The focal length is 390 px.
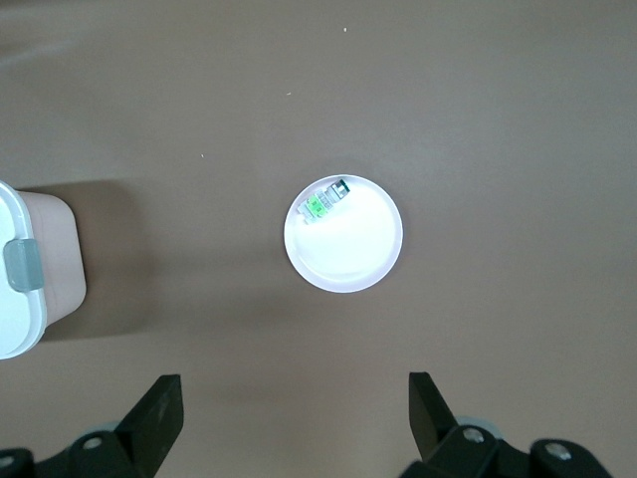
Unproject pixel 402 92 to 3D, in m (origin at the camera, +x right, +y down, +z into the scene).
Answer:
(0.126, -0.229, 0.591)

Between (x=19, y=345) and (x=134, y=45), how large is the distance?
460mm

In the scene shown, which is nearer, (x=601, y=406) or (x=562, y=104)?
(x=562, y=104)

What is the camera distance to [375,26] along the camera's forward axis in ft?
1.908

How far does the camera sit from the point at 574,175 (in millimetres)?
598

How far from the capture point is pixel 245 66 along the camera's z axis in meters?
0.593

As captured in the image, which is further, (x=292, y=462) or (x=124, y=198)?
(x=292, y=462)

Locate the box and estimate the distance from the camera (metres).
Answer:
(25,289), 0.474 metres

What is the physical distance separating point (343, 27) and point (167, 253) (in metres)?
0.450

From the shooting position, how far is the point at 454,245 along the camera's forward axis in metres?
0.615

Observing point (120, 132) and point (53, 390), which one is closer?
point (120, 132)

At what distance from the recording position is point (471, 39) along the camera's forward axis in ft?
1.903

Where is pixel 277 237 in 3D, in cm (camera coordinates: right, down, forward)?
(-7.0, -0.5, 62.0)

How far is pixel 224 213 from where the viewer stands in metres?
0.618

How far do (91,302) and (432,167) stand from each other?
0.601 m

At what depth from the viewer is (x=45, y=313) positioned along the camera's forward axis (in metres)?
0.497

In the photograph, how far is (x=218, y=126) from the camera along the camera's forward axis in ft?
1.980

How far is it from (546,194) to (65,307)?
29.82 inches
